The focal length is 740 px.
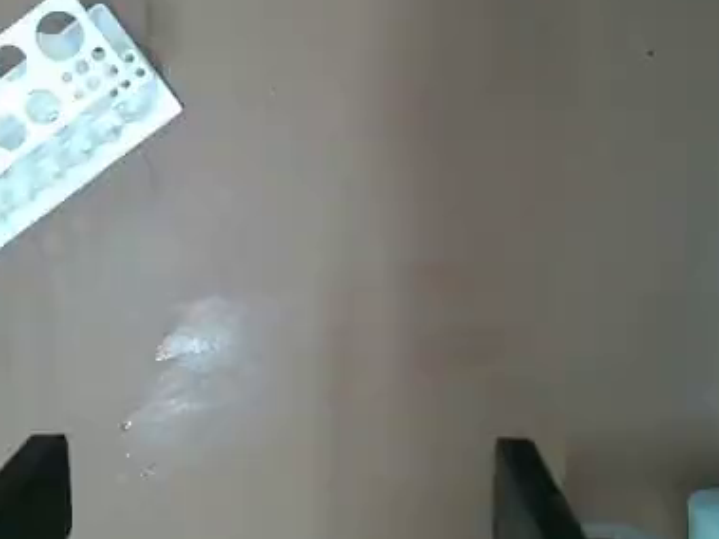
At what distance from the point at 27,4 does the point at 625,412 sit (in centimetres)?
58.2

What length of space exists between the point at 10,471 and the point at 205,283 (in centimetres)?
47.4

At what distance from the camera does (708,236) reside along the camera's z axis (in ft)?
1.99

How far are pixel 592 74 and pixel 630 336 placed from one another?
218mm

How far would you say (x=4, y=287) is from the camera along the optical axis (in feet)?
1.91

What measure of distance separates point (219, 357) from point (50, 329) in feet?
0.46

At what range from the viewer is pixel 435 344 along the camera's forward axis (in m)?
0.62

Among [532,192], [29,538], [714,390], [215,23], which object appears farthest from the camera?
[714,390]

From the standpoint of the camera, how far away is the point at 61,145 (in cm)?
54.3

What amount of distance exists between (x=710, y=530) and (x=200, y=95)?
1.760 feet

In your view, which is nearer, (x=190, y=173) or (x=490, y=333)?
(x=190, y=173)

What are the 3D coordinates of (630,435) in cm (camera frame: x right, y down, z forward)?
(22.9, 14.0, 64.6)

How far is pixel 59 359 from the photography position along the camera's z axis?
0.60 m

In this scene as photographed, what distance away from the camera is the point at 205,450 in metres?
0.63

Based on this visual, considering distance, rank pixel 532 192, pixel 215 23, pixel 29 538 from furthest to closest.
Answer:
pixel 532 192, pixel 215 23, pixel 29 538

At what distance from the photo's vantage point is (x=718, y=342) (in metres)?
0.63

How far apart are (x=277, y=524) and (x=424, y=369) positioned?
0.19 m

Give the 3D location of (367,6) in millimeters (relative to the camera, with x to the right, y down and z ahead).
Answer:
(6, -199, 545)

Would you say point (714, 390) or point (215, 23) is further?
point (714, 390)

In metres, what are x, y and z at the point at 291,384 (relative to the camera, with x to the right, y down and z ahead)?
(-0.057, 0.094, 0.617)

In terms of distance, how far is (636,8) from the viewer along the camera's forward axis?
557 millimetres

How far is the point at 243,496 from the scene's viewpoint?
639 mm

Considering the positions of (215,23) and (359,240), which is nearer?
(215,23)
